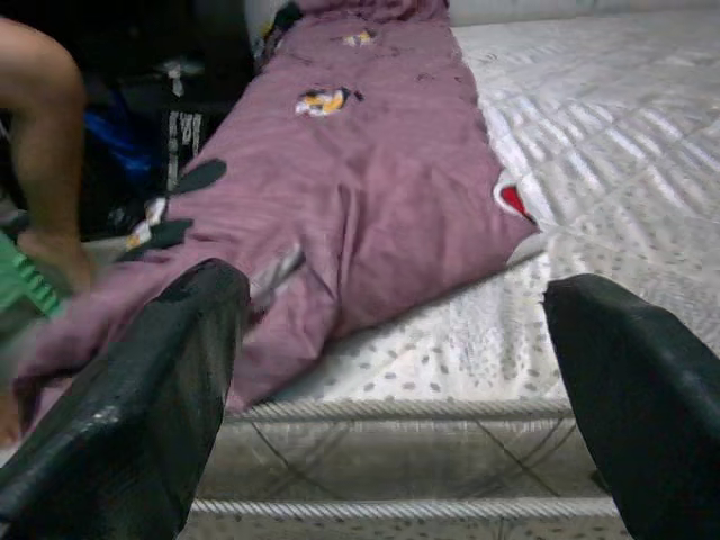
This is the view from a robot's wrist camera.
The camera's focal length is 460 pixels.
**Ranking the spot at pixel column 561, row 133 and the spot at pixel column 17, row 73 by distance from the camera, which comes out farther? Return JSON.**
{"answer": "spot at pixel column 17, row 73"}

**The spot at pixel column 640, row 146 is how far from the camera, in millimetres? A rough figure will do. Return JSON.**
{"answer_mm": 613}

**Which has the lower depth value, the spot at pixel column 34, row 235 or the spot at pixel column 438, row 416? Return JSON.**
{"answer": "spot at pixel column 438, row 416"}

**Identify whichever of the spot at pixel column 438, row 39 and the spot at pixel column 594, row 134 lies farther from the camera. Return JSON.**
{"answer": "spot at pixel column 438, row 39"}

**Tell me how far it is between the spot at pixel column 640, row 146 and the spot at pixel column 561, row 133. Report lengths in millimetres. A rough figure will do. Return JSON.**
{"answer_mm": 105}

